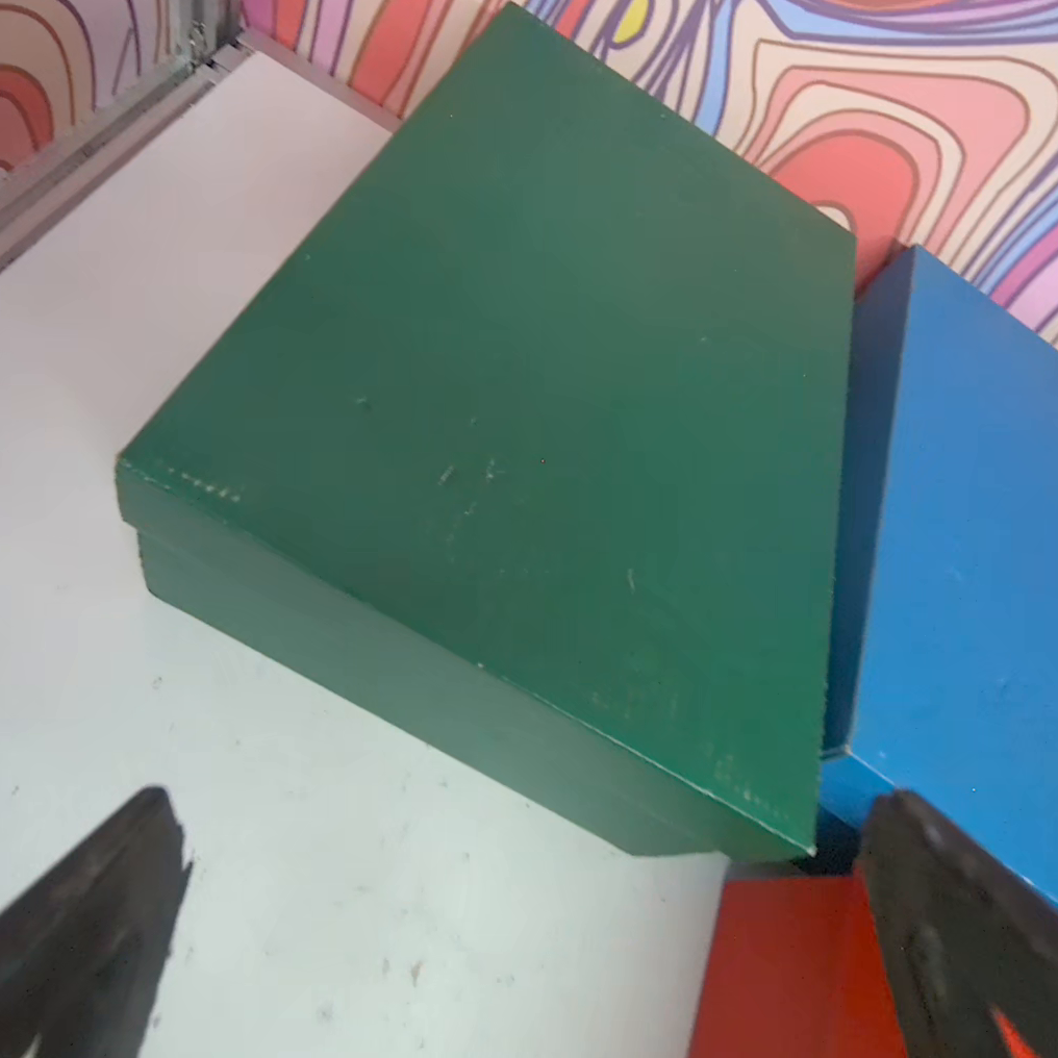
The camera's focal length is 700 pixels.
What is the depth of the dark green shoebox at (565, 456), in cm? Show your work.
Physical span ≈ 24.9 cm
Endpoints: (284, 265), (828, 634)
Span in the image = √((828 - 284)² + (634 - 265)²) = 657 px
Distance from the camera = focal length × physical span / span in the image = 700 × 24.9 / 657 = 26.5 cm
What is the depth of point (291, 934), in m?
0.26
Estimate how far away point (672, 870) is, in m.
0.33
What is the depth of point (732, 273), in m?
0.37
